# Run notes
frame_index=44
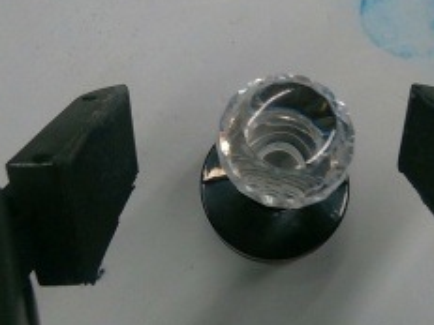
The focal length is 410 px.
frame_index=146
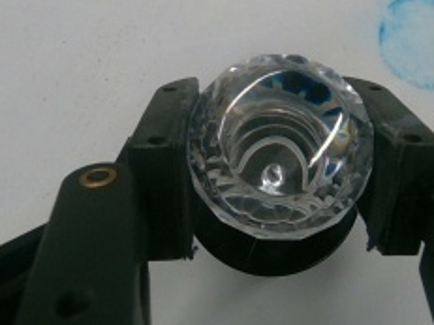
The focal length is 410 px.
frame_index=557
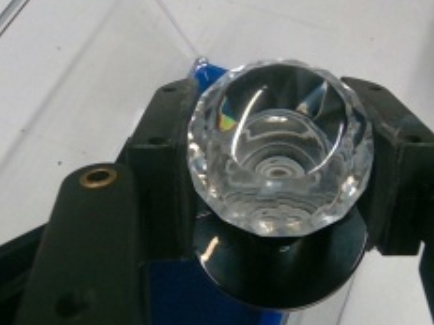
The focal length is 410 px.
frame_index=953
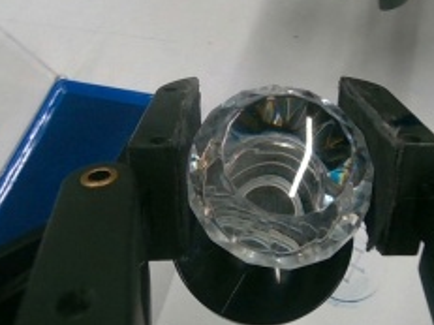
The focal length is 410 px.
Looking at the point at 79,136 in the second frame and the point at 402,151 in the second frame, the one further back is the point at 79,136 in the second frame.
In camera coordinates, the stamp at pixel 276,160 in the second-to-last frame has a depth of 9 centimeters.
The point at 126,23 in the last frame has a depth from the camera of 30 centimeters.
